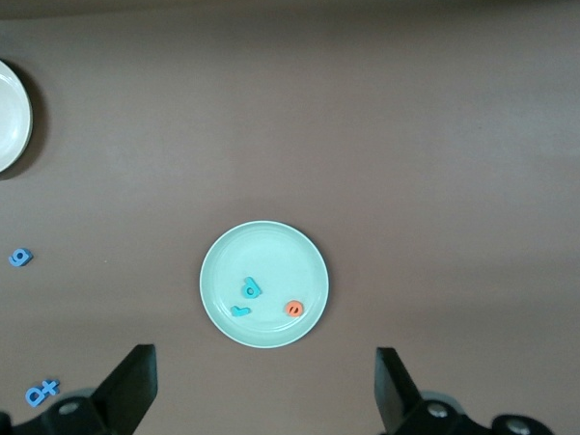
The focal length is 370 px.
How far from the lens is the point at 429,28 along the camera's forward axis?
55.4 cm

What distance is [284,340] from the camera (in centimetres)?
58.0

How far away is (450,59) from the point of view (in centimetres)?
55.4

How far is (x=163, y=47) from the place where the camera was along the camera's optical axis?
1.927 feet

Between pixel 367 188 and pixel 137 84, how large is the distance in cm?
39.9

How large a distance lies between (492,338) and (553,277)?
0.13 m

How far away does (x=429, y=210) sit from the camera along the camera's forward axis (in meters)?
0.57

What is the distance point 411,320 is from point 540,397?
0.23 m

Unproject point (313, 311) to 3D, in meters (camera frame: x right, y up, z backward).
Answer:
(0.036, -0.145, -0.578)

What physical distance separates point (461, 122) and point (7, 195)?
742 millimetres

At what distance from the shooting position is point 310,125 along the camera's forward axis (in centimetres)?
57.6

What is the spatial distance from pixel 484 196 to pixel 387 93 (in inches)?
8.49

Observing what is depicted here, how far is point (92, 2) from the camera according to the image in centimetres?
59.3

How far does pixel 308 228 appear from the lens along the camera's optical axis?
58.6 cm

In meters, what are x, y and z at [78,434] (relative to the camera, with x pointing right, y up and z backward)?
(-0.054, -0.055, -0.094)

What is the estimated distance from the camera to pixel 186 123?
591mm

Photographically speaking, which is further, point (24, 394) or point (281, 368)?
point (24, 394)

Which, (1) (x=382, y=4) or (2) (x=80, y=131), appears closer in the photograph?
(1) (x=382, y=4)

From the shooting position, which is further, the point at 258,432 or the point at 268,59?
the point at 258,432

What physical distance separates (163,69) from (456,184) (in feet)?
1.61

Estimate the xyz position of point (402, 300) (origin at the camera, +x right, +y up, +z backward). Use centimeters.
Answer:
(17.6, -13.0, -58.0)
